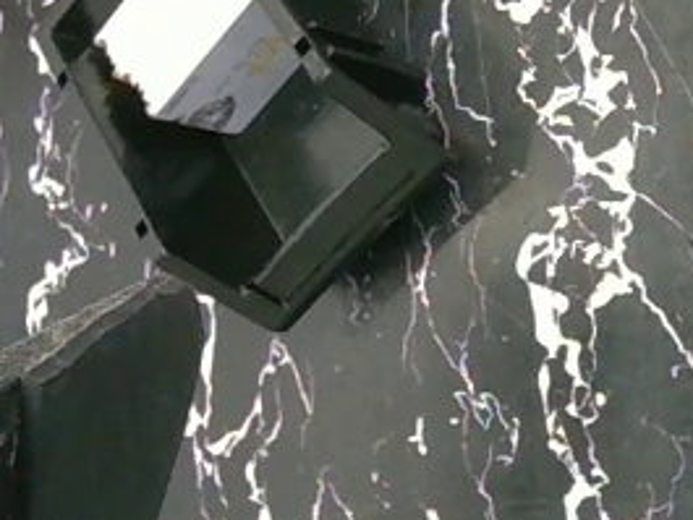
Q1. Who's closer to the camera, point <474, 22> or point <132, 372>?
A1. The nearer to the camera, of point <474, 22> and point <132, 372>, is point <132, 372>.

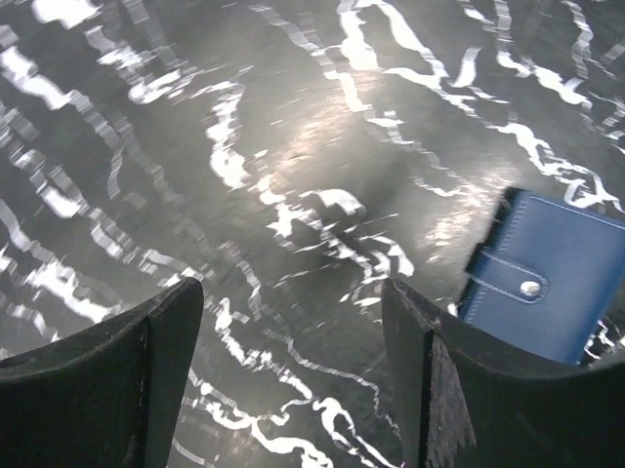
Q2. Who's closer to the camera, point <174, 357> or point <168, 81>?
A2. The nearer to the camera, of point <174, 357> and point <168, 81>, is point <174, 357>.

